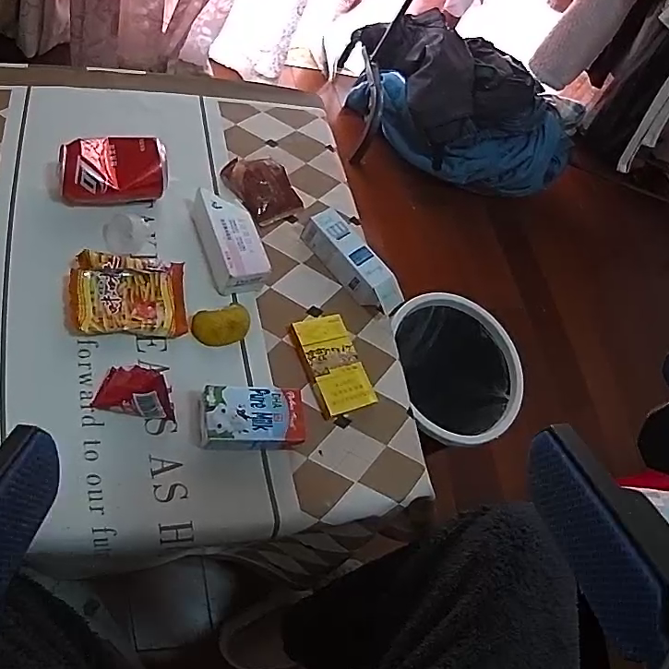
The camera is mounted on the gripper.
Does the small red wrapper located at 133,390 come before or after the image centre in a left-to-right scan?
Before
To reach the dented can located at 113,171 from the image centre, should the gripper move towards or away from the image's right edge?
Away from
